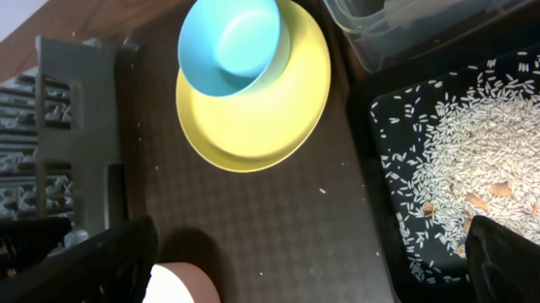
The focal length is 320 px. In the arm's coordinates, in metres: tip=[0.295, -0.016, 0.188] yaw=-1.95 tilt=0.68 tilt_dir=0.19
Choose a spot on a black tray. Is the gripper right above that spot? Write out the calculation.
Black tray: at (442, 62)
Going straight down, the gripper lands at: (397, 194)
Gap right in the image ≈ 0.041 m
Gap up in the image ≈ 0.111 m
Image right, in the arm's axes = (cos(yaw), sin(yaw)) = (cos(-1.95), sin(-1.95)) = (-0.370, -0.929)
Image up, in the arm's axes = (-sin(yaw), cos(yaw)) = (0.929, -0.370)
Move = gap right × image right + gap up × image up = 0.041 × (-0.370, -0.929) + 0.111 × (0.929, -0.370) = (0.088, -0.079) m
Target = tip + move = (0.295, -0.016) + (0.088, -0.079) = (0.383, -0.095) m
Distance to move = √(0.088² + (-0.079)²) = 0.118 m
Lined up (within 0.02 m)? 0.118 ≥ 0.02, so no
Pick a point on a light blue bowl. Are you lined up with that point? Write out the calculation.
Light blue bowl: at (234, 38)
Going straight down, the gripper lands at: (397, 194)
Gap right in the image ≈ -0.170 m
Gap up in the image ≈ 0.165 m
Image right, in the arm's axes = (cos(yaw), sin(yaw)) = (cos(-1.95), sin(-1.95)) = (-0.370, -0.929)
Image up, in the arm's axes = (-sin(yaw), cos(yaw)) = (0.929, -0.370)
Move = gap right × image right + gap up × image up = -0.170 × (-0.370, -0.929) + 0.165 × (0.929, -0.370) = (0.216, 0.097) m
Target = tip + move = (0.295, -0.016) + (0.216, 0.097) = (0.511, 0.081) m
Distance to move = √(0.216² + 0.097²) = 0.237 m
Lined up (within 0.02 m)? 0.237 ≥ 0.02, so no
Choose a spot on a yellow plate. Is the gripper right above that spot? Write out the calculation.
Yellow plate: at (246, 130)
Going straight down, the gripper lands at: (397, 194)
Gap right in the image ≈ -0.151 m
Gap up in the image ≈ 0.061 m
Image right, in the arm's axes = (cos(yaw), sin(yaw)) = (cos(-1.95), sin(-1.95)) = (-0.370, -0.929)
Image up, in the arm's axes = (-sin(yaw), cos(yaw)) = (0.929, -0.370)
Move = gap right × image right + gap up × image up = -0.151 × (-0.370, -0.929) + 0.061 × (0.929, -0.370) = (0.113, 0.118) m
Target = tip + move = (0.295, -0.016) + (0.113, 0.118) = (0.408, 0.102) m
Distance to move = √(0.113² + 0.118²) = 0.163 m
Lined up (within 0.02 m)? 0.163 ≥ 0.02, so no
